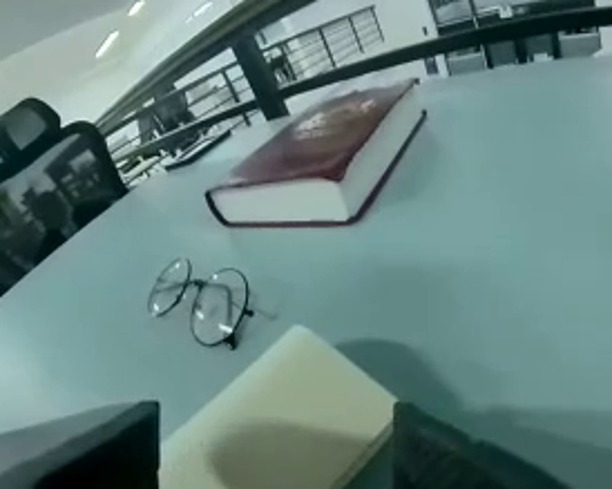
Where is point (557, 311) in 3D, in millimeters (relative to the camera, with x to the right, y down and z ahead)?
(109, 28, 128)

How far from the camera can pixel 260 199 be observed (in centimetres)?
27.9

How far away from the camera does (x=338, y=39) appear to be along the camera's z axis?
517.8 cm

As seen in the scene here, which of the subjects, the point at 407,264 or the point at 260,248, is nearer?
the point at 407,264

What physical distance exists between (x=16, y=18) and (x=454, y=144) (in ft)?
11.758

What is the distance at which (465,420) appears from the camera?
11.1 cm

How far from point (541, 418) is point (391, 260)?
0.117 m

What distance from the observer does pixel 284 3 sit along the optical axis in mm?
614

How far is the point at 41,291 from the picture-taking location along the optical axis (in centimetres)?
44.9

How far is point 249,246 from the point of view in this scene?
284mm

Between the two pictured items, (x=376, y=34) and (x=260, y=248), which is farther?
(x=376, y=34)

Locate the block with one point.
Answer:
(253, 472)

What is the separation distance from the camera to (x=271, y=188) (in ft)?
0.861

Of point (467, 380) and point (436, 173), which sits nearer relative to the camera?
point (467, 380)

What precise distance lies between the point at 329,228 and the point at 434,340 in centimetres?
12.9

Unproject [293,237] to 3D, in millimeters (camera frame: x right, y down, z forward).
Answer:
(-10, -5, 266)

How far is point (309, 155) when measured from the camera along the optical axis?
0.269 m

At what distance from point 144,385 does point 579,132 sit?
366 millimetres
